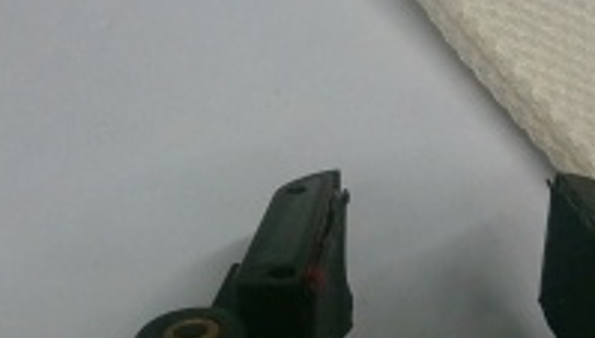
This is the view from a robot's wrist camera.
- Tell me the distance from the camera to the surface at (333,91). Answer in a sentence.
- From the look of it, the surface at (333,91) is 14.5 centimeters from the camera.
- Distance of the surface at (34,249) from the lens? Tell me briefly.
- The scene depth at the surface at (34,249) is 12.7 centimeters.
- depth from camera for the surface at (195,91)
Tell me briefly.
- The surface at (195,91) is at a depth of 14.6 centimeters.
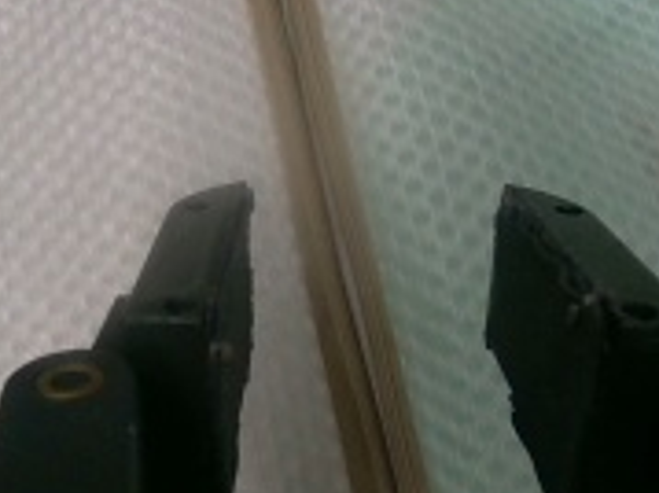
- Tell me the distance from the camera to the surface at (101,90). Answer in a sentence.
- From the look of it, the surface at (101,90) is 14.7 centimeters from the camera.
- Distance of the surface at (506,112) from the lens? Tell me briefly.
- The scene depth at the surface at (506,112) is 15.0 centimeters.
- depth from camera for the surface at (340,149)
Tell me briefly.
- The surface at (340,149) is at a depth of 14.6 centimeters.
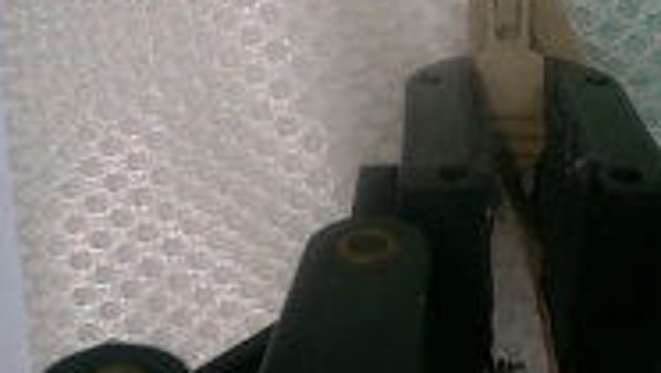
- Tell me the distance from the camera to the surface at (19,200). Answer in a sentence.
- From the look of it, the surface at (19,200) is 12.7 centimeters from the camera.
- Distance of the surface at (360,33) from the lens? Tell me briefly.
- The scene depth at the surface at (360,33) is 11.9 centimeters.
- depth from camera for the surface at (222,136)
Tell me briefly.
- The surface at (222,136) is at a depth of 12.3 centimeters.
